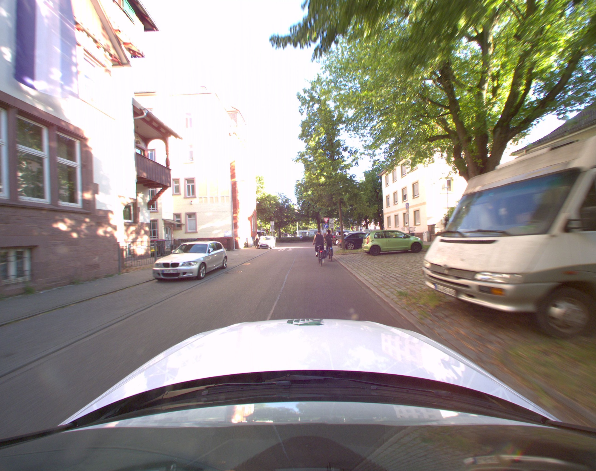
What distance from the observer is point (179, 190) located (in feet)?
84.0

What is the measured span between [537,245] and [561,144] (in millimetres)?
2134

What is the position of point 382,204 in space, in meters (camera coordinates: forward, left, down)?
(36.92, -13.33, -4.92)

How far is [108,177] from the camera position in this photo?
888 centimetres

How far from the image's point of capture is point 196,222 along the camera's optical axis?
83.7 feet

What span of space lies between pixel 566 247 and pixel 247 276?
7952 millimetres

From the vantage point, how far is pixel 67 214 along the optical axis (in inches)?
288

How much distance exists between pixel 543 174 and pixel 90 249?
1206cm

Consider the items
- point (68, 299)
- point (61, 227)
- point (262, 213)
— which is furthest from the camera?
point (262, 213)

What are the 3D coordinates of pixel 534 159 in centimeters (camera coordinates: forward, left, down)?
(333, -346, -110)

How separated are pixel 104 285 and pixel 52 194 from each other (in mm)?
3219

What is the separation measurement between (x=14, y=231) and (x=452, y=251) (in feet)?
34.2

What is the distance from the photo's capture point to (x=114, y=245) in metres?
9.03

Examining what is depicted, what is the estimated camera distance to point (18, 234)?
6.02 m

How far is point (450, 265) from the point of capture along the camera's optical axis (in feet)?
12.1

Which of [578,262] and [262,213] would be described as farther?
[262,213]

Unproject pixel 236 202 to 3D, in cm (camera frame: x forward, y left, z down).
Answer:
(2554, 748, -364)

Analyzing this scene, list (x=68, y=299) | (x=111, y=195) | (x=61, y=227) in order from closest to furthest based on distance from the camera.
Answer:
(x=68, y=299) → (x=61, y=227) → (x=111, y=195)

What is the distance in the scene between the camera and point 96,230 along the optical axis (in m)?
8.25

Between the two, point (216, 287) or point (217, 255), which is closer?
point (216, 287)

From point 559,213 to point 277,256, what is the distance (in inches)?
561

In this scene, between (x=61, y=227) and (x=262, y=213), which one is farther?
(x=262, y=213)

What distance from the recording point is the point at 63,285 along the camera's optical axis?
7.06 metres
